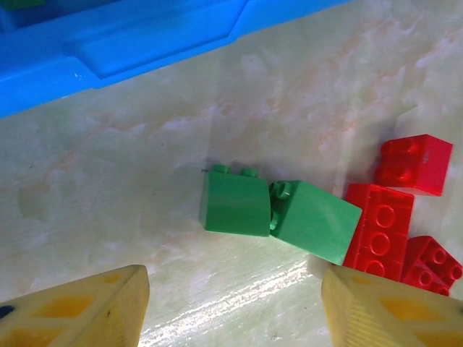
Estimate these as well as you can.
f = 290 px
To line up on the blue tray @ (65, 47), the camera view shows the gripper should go up.
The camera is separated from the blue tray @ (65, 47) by 10 cm.
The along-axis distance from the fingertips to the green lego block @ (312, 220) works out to 4 cm.
